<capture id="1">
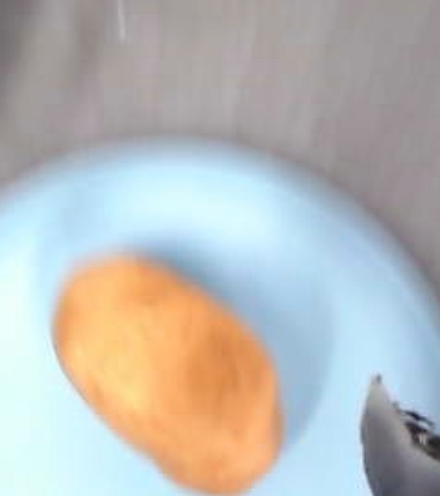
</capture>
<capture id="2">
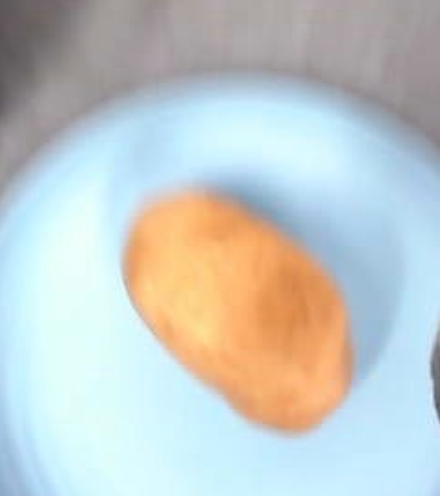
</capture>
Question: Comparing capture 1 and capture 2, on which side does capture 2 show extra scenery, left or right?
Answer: left

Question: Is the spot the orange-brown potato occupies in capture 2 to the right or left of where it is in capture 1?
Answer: right

